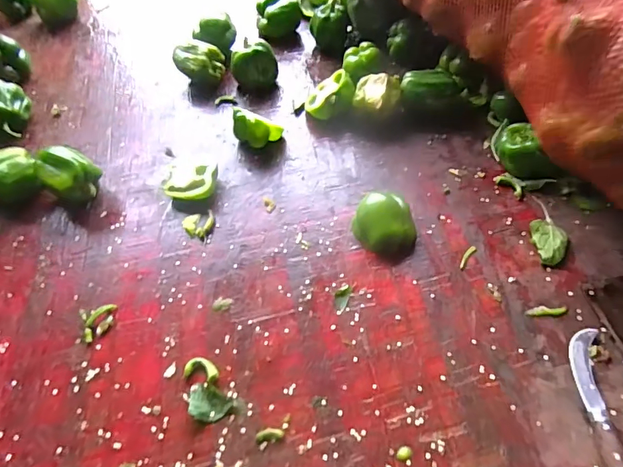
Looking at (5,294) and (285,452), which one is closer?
(285,452)

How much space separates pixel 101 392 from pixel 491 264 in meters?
0.47

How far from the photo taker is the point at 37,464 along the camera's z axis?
0.46 meters

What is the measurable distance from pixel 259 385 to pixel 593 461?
1.068 ft

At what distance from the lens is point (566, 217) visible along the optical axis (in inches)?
22.64

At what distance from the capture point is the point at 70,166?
0.59m

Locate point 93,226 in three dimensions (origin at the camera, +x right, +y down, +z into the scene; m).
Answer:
(-0.299, -0.010, 0.616)

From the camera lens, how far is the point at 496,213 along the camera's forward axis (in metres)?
0.59

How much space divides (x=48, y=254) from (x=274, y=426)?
1.240ft

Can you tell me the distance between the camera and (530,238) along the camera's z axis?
1.836ft

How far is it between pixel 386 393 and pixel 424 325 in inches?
3.45

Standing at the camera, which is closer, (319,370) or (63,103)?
(319,370)

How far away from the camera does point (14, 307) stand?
0.56m

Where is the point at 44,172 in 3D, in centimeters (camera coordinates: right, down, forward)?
(-35.5, -8.2, 59.6)

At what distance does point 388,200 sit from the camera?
558mm

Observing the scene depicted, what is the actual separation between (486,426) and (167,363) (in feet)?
1.11

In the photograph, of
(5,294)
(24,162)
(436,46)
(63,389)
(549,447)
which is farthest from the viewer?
(436,46)

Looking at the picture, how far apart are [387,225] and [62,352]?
408mm

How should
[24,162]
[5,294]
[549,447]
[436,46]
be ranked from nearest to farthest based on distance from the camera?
[549,447] → [5,294] → [24,162] → [436,46]

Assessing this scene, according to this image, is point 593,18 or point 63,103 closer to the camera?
point 593,18

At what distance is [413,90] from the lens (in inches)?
26.23

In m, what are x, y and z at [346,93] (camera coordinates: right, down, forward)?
(0.056, -0.220, 0.694)

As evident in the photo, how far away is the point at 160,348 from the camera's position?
513 mm
